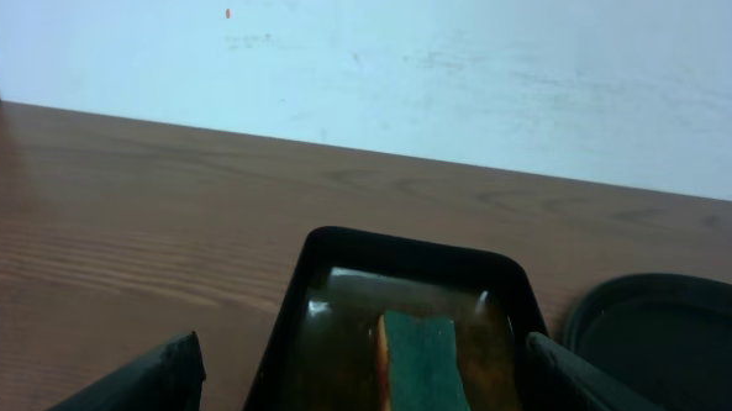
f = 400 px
**I want to know how far the green-and-yellow sponge at (425, 365) is from the camera.
A. 16.6 inches
B. 6.1 inches
C. 10.0 inches
D. 3.7 inches**
C

**Depth of the smaller rectangular black tray at (332, 254) from the viewer?
A. 30.4 inches
B. 14.3 inches**
B

**how far between the pale wall at (394, 63) and the smaller rectangular black tray at (332, 254)
A. 11.7 inches
B. 7.5 inches
C. 27.9 inches
D. 18.1 inches**
A

**the camera and the pale wall at (394, 63) less than 40 inches apart?
A. Yes
B. No**
A

**Which one is less deep in the scene, the spot at (490, 196) or the spot at (243, 232)?
A. the spot at (490, 196)
B. the spot at (243, 232)**
B

**The spot at (228, 14) farther than the spot at (407, 356) by?
A. 5.3 inches
B. 9.9 inches**
B

**Any idea how far the spot at (243, 232) is from the green-and-yellow sponge at (425, 365)?
A. 35.7 inches
B. 22.5 inches
C. 14.2 inches
D. 8.9 inches**
D

